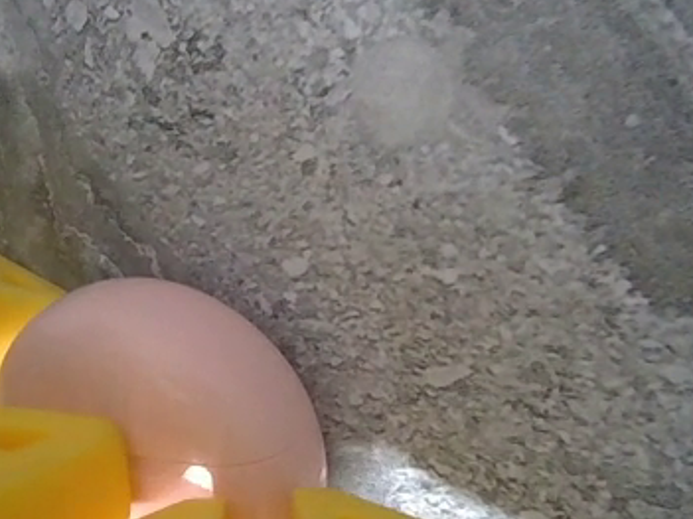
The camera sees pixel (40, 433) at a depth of 0.081 m.
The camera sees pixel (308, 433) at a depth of 0.102 m.
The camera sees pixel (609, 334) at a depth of 0.086 m.
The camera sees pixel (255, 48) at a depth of 0.092 m.
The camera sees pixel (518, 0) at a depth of 0.078 m.
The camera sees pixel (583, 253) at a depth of 0.084 m.
